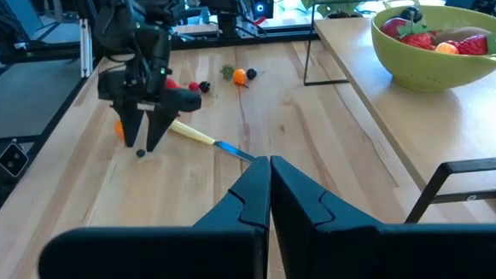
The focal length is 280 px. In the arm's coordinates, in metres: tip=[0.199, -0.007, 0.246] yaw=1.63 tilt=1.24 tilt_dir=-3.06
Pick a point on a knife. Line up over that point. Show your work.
Knife: pixel (191, 134)
Going straight down, the gripper lands: below the picture
Error right in the picture ≈ -0.132 m
Error up in the picture ≈ 0.304 m
Picture right, in the arm's axes = (cos(yaw), sin(yaw)) = (cos(1.63), sin(1.63)) = (-0.059, 0.998)
Picture up, in the arm's axes = (-sin(yaw), cos(yaw)) = (-0.998, -0.059)
Move = error right × picture right + error up × picture up = -0.132 × (-0.059, 0.998) + 0.304 × (-0.998, -0.059) = (-0.296, -0.150) m
Target = tip + move = (0.199, -0.007) + (-0.296, -0.150) = (-0.097, -0.157) m
Distance to move = √((-0.296)² + (-0.150)²) = 0.332 m
Lined up already (within 0.02 m)? 0.332 ≥ 0.02, so no
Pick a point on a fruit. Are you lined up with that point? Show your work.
Fruit: pixel (446, 48)
Going straight down, the gripper lands: below the picture
Error right in the picture ≈ 0.190 m
Error up in the picture ≈ 0.195 m
Picture right, in the arm's axes = (cos(yaw), sin(yaw)) = (cos(1.63), sin(1.63)) = (-0.059, 0.998)
Picture up, in the arm's axes = (-sin(yaw), cos(yaw)) = (-0.998, -0.059)
Move = error right × picture right + error up × picture up = 0.190 × (-0.059, 0.998) + 0.195 × (-0.998, -0.059) = (-0.206, 0.178) m
Target = tip + move = (0.199, -0.007) + (-0.206, 0.178) = (-0.007, 0.171) m
Distance to move = √((-0.206)² + 0.178²) = 0.272 m
Lined up (within 0.02 m)? 0.272 ≥ 0.02, so no
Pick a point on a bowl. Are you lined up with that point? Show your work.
Bowl: pixel (430, 71)
Going straight down, the gripper lands: below the picture
Error right in the picture ≈ 0.174 m
Error up in the picture ≈ 0.183 m
Picture right, in the arm's axes = (cos(yaw), sin(yaw)) = (cos(1.63), sin(1.63)) = (-0.059, 0.998)
Picture up, in the arm's axes = (-sin(yaw), cos(yaw)) = (-0.998, -0.059)
Move = error right × picture right + error up × picture up = 0.174 × (-0.059, 0.998) + 0.183 × (-0.998, -0.059) = (-0.193, 0.163) m
Target = tip + move = (0.199, -0.007) + (-0.193, 0.163) = (0.006, 0.156) m
Distance to move = √((-0.193)² + 0.163²) = 0.253 m
Lined up (within 0.02 m)? 0.253 ≥ 0.02, so no
